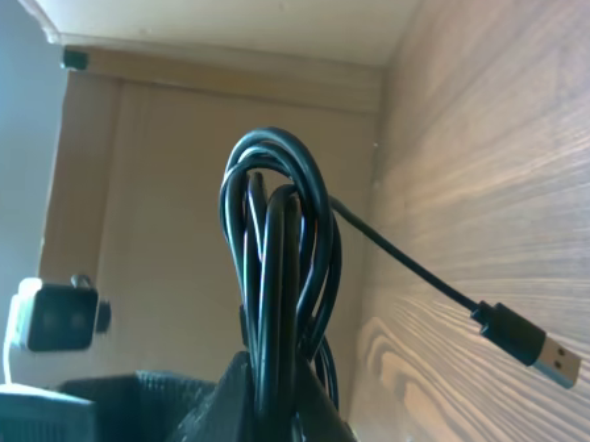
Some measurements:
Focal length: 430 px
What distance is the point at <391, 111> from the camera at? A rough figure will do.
0.85 m
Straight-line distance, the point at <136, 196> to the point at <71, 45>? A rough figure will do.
0.40 m
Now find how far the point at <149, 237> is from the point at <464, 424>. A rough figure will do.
0.74 m
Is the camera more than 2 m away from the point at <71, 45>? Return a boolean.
False
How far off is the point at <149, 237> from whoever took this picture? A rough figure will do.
0.95 m
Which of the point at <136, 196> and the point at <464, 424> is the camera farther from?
The point at <136, 196>
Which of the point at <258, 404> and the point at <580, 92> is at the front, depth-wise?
The point at <258, 404>
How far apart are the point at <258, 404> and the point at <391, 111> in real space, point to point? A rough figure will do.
0.84 m
